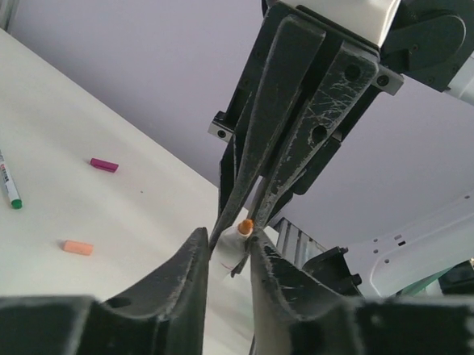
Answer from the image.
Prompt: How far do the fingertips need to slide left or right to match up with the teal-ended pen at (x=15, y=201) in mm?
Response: left 245

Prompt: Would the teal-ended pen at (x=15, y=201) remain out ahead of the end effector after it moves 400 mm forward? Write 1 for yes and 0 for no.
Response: 0

